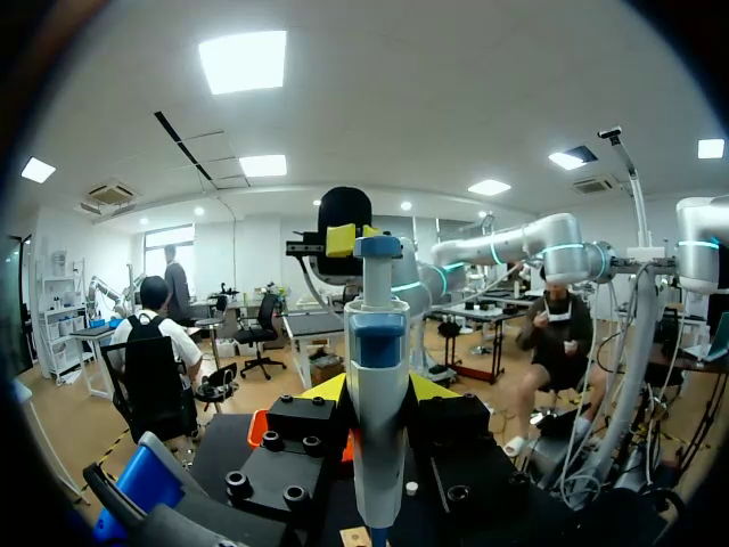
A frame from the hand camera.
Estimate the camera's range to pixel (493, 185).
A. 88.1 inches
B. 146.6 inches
B

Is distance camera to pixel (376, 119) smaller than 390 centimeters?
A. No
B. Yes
B

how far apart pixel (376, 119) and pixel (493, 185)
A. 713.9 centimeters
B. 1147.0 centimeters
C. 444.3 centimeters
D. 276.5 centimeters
D

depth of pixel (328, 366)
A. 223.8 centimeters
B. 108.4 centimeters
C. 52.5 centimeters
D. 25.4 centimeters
A

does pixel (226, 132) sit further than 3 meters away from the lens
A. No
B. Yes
A

